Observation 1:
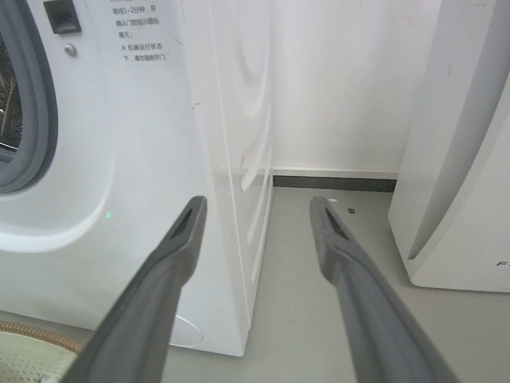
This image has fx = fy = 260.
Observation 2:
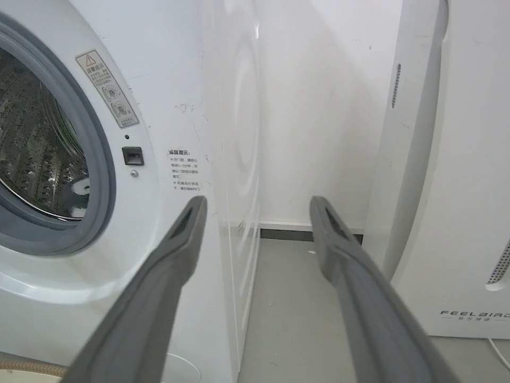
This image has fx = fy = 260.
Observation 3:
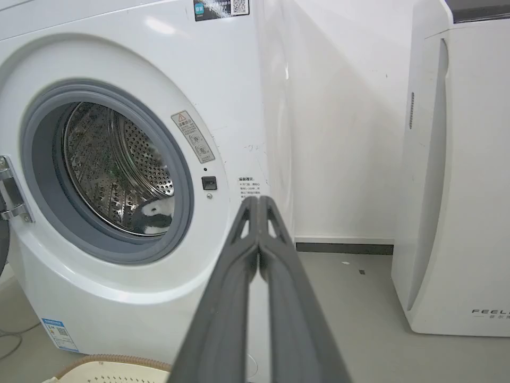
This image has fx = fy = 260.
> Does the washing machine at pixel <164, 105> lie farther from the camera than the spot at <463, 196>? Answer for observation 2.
No
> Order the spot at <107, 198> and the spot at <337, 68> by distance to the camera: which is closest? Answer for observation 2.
Should be the spot at <107, 198>.
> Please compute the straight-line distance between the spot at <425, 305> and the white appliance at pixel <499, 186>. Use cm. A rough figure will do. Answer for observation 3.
About 31 centimeters, straight-line.
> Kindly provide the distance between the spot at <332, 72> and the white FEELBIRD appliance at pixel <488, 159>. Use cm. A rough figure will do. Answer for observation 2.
Just about 43 centimeters.
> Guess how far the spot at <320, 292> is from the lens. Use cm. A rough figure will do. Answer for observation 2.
Somewhere near 72 centimeters.
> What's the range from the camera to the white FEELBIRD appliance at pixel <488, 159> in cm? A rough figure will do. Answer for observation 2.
38 centimeters from the camera.
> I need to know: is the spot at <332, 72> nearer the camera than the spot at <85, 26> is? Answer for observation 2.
No
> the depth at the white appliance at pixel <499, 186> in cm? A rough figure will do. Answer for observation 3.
I'd estimate 45 centimeters.
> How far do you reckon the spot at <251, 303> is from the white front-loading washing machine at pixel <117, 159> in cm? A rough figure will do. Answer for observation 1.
I'd say 34 centimeters.
